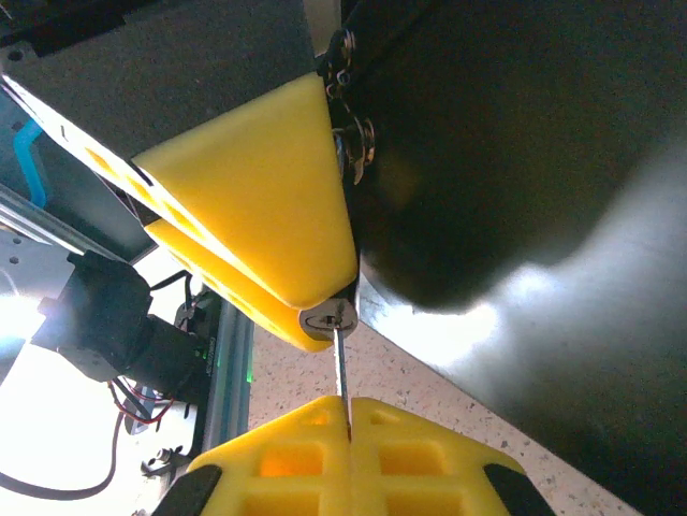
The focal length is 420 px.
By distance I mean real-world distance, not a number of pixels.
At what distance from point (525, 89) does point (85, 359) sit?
1.281 ft

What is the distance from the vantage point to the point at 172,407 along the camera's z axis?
0.40m

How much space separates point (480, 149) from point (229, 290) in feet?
0.25

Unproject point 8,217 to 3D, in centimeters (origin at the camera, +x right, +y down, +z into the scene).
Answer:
(-49.0, -6.5, 60.4)

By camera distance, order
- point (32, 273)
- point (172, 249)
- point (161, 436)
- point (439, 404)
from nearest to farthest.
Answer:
1. point (172, 249)
2. point (439, 404)
3. point (32, 273)
4. point (161, 436)

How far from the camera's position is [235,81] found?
71 millimetres

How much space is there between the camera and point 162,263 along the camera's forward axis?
651 mm

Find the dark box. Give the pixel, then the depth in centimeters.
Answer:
(515,161), 6.2 centimeters

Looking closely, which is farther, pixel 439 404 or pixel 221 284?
pixel 439 404

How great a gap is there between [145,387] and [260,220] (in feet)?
1.34

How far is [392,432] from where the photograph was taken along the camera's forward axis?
73 millimetres

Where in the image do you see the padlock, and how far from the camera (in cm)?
[330,318], 9.5 cm

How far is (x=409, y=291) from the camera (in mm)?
101

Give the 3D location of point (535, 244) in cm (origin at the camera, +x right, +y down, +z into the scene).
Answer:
(2.8, -0.3, 6.3)

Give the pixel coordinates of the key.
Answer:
[341, 371]

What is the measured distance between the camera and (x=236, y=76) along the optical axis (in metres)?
0.07

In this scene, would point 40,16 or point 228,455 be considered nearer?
point 228,455

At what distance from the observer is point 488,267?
0.240 ft

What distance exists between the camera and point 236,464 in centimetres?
6.4

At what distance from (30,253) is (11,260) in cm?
1.3
